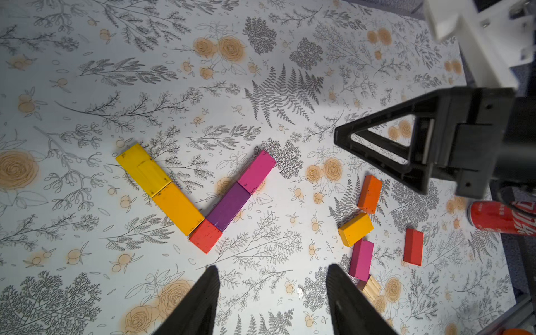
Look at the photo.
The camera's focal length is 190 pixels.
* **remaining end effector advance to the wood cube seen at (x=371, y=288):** 0.13 meters
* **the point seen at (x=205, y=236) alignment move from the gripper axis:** Left by 0.08 meters; down by 0.10 meters
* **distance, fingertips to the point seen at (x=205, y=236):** 0.17 meters
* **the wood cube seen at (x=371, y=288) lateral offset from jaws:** Right by 0.17 meters
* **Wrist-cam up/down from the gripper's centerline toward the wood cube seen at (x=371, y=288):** Down
